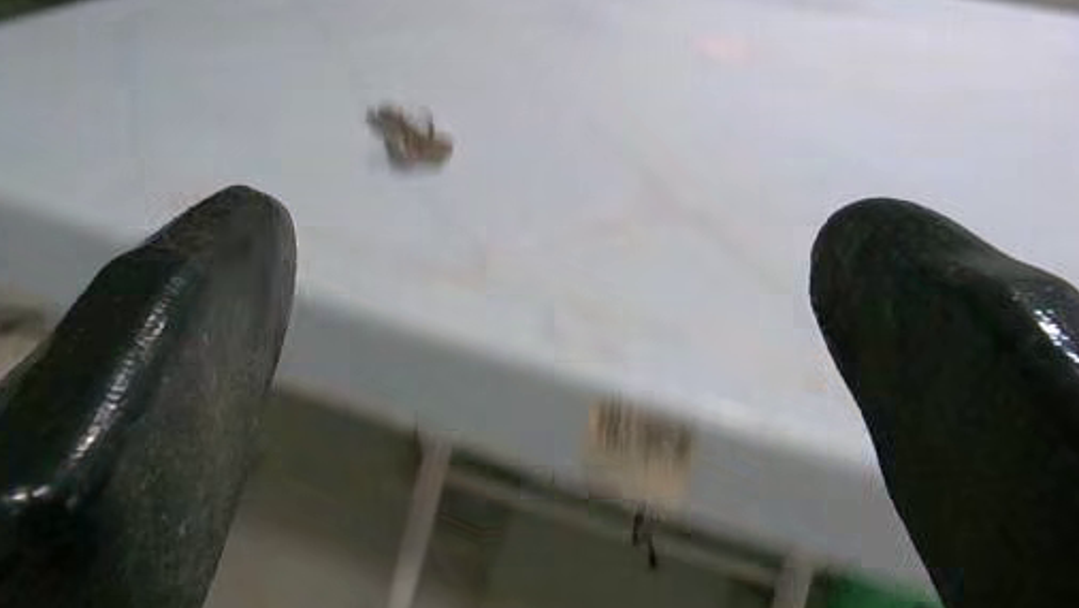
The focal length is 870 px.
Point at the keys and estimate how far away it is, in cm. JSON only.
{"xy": [408, 133], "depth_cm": 39.5}
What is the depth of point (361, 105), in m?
0.425
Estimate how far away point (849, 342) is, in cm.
9.6
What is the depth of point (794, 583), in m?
0.718
